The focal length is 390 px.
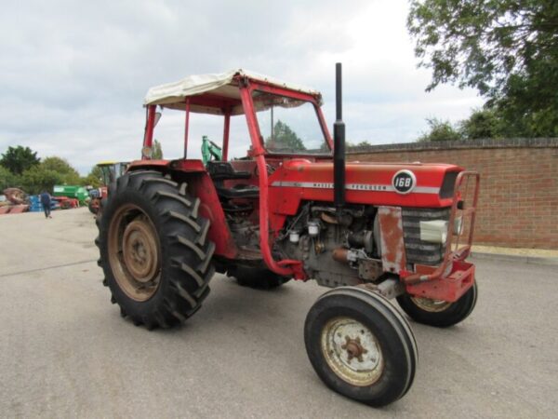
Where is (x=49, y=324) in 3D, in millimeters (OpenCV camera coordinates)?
(-2266, 1135, 3854)

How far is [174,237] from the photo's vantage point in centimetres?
330

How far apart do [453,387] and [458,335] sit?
2.93 feet

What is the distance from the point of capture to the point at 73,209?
25.3 m

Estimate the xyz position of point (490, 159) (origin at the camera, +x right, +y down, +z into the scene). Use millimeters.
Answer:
(3888, -914, 7164)

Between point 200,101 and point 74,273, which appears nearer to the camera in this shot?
point 200,101

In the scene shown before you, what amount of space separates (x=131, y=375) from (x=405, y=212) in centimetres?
230

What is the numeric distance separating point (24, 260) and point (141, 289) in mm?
4685

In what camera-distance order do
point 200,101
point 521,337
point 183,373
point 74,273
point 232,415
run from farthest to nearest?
point 74,273 > point 200,101 > point 521,337 > point 183,373 > point 232,415

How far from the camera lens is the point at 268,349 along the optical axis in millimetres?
3262

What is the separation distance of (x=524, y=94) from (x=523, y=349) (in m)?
6.52

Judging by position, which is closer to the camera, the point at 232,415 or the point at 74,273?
the point at 232,415

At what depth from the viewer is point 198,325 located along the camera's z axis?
3.78 metres

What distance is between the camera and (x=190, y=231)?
133 inches

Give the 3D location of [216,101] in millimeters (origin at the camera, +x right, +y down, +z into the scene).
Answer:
(-737, -1260, 4574)

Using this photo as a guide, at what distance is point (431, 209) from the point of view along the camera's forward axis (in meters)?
2.67

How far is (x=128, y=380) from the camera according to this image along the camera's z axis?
279 centimetres

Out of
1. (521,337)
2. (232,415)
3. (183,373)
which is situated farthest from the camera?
(521,337)

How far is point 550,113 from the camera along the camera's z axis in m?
8.18

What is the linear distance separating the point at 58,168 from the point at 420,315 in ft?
224

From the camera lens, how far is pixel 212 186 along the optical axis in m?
3.72

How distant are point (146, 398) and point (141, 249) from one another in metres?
1.62
